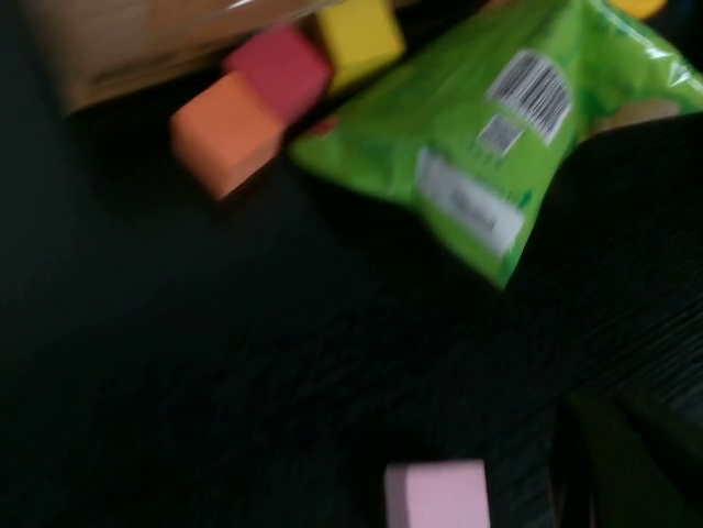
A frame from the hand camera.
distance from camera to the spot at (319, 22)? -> 13.3 in
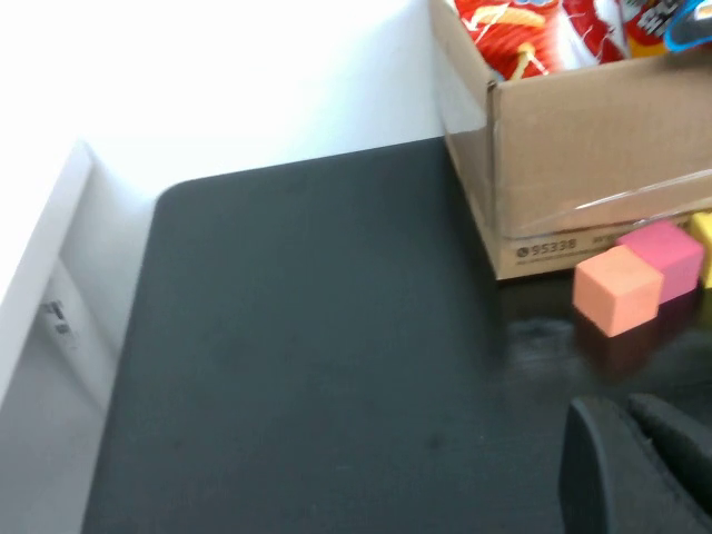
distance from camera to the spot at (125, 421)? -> 16.4 in
